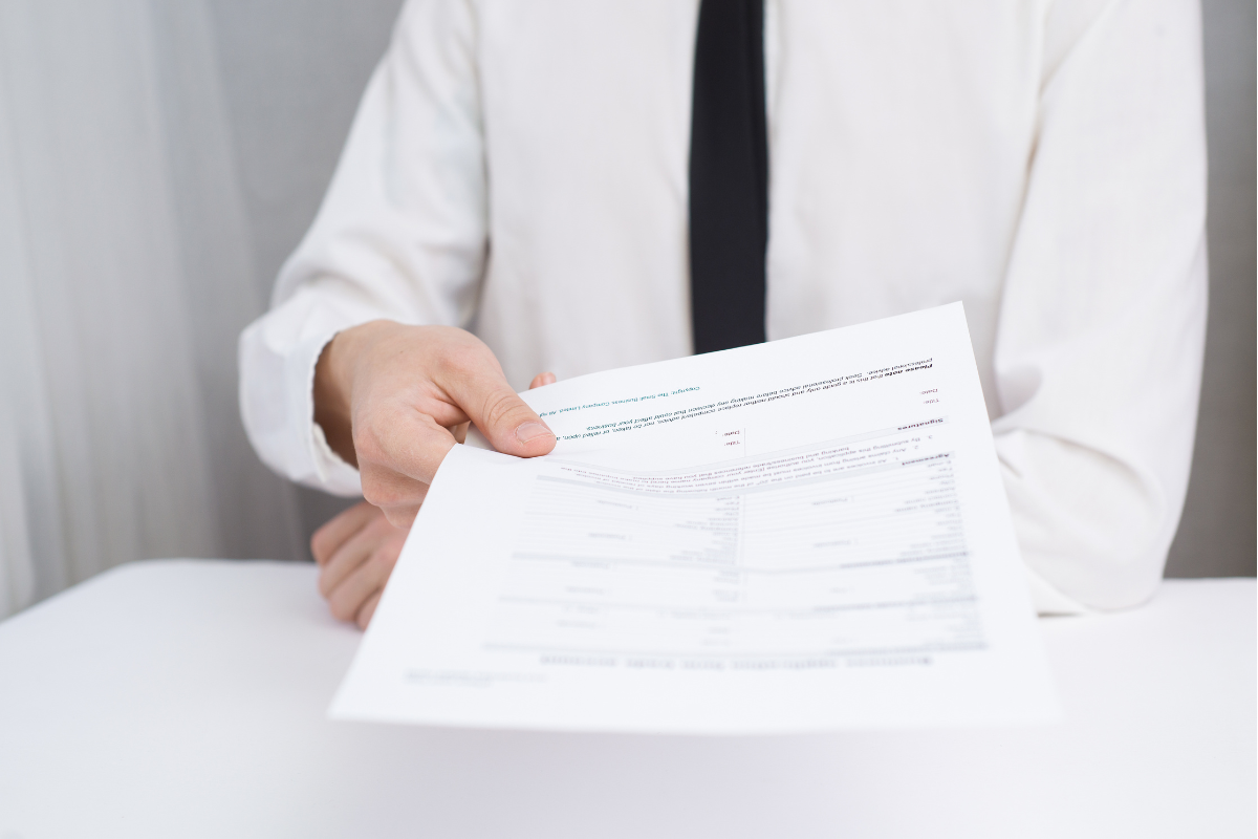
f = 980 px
What's the depth to the white paper document at (723, 555)? Approx. 33.7 cm.
